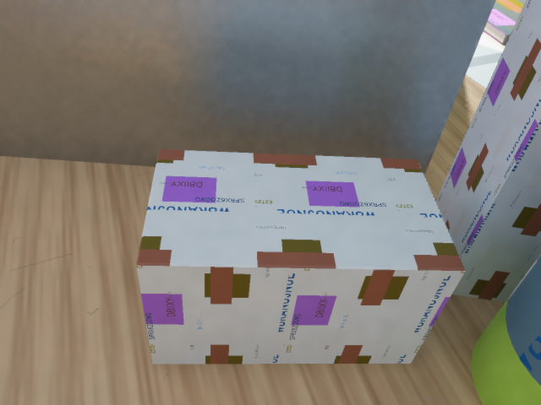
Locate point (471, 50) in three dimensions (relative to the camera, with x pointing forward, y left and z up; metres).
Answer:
(0.263, -0.111, 0.084)

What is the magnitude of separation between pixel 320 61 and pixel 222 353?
165 millimetres

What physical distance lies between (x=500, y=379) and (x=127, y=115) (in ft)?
0.802

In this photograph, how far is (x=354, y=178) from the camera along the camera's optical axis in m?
0.215

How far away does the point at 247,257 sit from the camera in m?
0.176

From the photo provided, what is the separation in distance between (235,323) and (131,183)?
14.6 centimetres

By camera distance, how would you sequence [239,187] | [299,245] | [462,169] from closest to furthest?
[299,245], [239,187], [462,169]

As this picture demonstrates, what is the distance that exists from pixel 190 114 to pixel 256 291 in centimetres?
14.6

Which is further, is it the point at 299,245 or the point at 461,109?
the point at 461,109

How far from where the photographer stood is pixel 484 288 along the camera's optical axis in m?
0.258

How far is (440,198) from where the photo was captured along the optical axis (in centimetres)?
29.0

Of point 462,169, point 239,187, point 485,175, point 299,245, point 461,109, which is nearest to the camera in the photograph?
point 299,245

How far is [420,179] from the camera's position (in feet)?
0.717

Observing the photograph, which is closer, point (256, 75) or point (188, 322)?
point (188, 322)

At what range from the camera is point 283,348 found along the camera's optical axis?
21.5 centimetres

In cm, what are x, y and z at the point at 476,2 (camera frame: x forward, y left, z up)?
(24.5, -10.6, 10.3)

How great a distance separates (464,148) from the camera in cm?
26.3

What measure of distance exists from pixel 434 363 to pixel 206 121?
18.7cm

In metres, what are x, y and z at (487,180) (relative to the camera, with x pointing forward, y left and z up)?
(0.227, -0.103, 0.010)

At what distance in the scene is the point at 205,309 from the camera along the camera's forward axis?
0.191m

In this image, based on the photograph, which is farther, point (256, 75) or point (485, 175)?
point (256, 75)

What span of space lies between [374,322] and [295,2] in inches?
6.42

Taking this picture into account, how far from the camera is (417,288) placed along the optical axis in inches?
7.42
